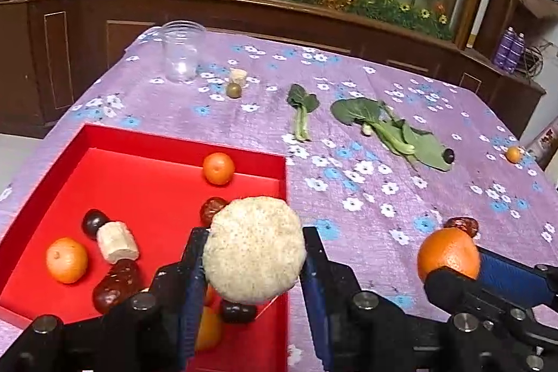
Hey, how wide's the pale rough ball seen at (254, 249)?
3.2 centimetres.

Next, the distance between the pale rough ball seen at (254, 249) and the red tray seen at (147, 164).
29.0 centimetres.

How far is the red tray seen at (147, 164) from me, looking through this camera?
35.9 centimetres.

